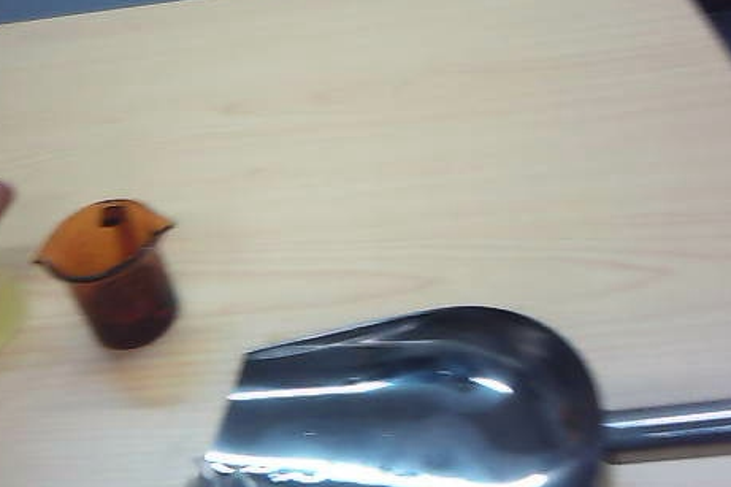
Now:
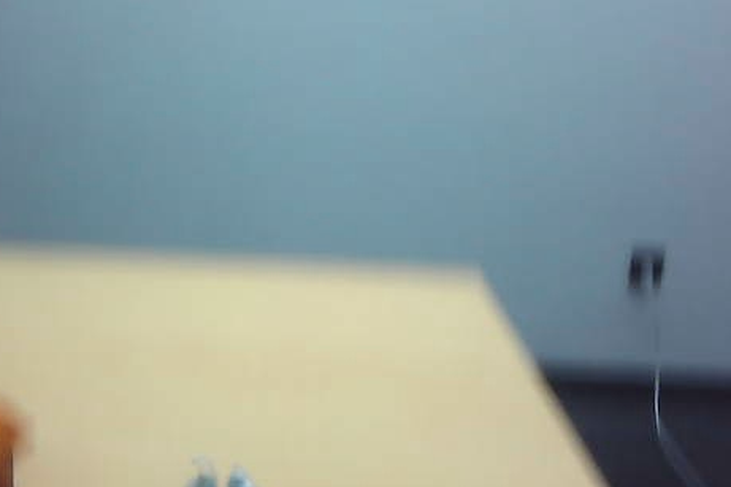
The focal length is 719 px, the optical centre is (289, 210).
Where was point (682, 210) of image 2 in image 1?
out of view
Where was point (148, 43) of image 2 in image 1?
out of view
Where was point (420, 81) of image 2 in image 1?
out of view
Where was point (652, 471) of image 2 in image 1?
out of view
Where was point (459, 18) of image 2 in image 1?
out of view
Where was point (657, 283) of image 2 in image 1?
out of view
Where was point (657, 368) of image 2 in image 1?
out of view
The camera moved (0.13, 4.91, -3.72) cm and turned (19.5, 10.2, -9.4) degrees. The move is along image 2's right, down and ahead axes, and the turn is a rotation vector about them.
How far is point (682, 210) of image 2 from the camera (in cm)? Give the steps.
Match in image 1: out of view, so can't triangulate
Depth by eye: about 163.4 cm
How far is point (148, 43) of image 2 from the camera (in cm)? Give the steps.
Match in image 1: out of view, so can't triangulate
Depth by eye: about 142.2 cm
